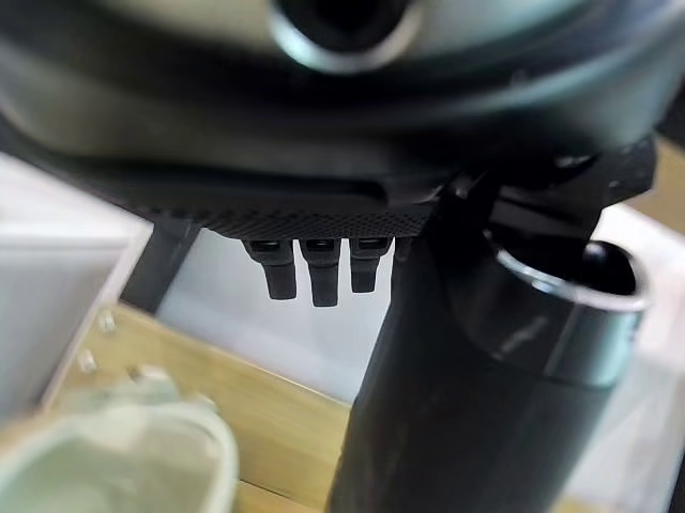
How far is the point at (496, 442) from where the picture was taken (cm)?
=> around 6.6 cm
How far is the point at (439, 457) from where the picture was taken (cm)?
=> around 7.2 cm
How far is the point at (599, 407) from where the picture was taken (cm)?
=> around 6.3 cm
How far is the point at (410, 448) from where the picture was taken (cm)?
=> around 7.5 cm
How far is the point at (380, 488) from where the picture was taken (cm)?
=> around 8.2 cm
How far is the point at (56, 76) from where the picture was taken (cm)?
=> around 4.3 cm
